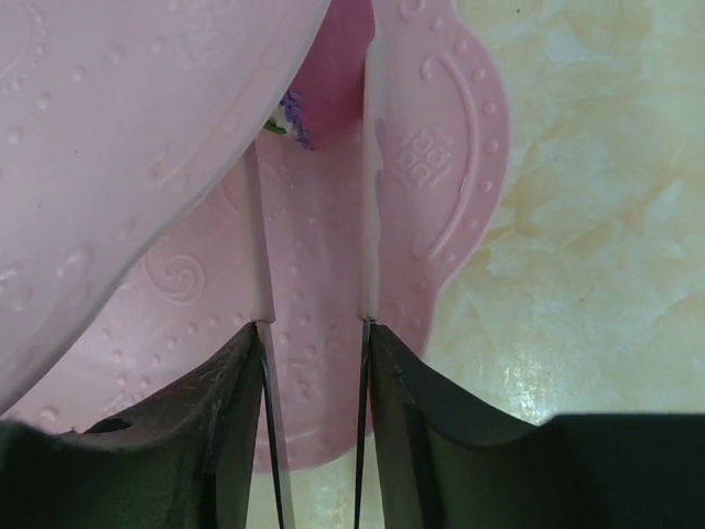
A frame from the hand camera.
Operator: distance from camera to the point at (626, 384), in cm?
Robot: Along the camera's viewing axis, the point at (626, 384) is 16.4 centimeters out.
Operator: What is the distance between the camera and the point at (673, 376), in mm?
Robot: The point at (673, 376) appears at a camera distance of 162 millimeters.
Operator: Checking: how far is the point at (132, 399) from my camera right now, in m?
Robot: The distance from the camera to the point at (132, 399) is 0.182 meters.
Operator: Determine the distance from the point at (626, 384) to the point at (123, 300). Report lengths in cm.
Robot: The estimated distance from the point at (123, 300) to the point at (626, 384) is 18.9 centimeters.
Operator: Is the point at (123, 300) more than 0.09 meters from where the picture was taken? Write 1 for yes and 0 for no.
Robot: 1
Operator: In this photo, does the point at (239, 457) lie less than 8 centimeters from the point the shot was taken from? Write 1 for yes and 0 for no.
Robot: 0
